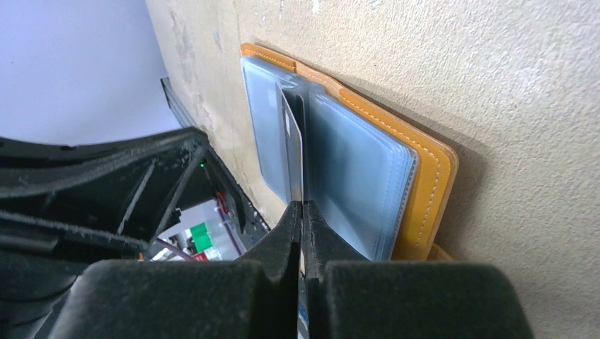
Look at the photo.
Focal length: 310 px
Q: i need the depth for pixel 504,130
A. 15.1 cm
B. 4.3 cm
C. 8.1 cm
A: C
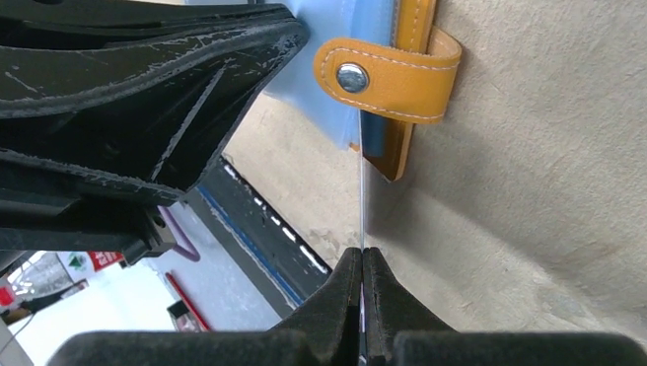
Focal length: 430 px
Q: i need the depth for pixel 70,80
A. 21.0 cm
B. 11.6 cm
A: B
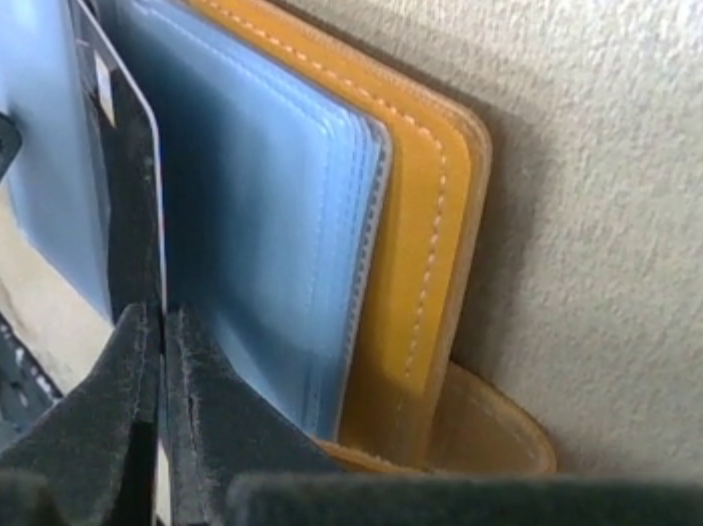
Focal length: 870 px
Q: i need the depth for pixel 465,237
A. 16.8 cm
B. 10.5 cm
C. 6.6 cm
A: B
